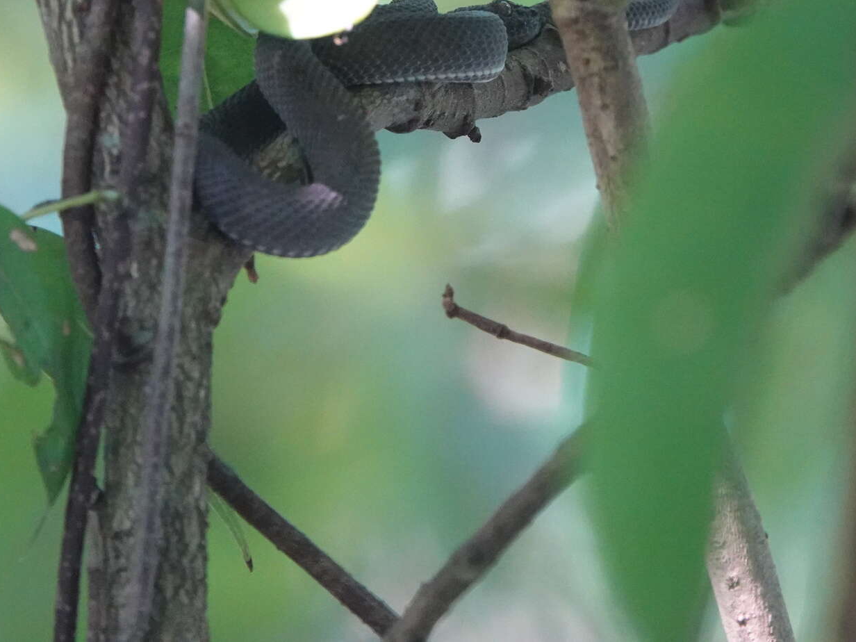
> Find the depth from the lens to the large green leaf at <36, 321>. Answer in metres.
0.533 metres
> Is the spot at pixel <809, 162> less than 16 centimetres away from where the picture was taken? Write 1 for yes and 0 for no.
0
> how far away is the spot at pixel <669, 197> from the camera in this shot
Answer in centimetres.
32.2 centimetres
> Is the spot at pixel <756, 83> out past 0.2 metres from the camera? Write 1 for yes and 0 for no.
1
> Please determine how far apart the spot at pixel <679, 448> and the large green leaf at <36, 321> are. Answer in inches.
11.4 inches
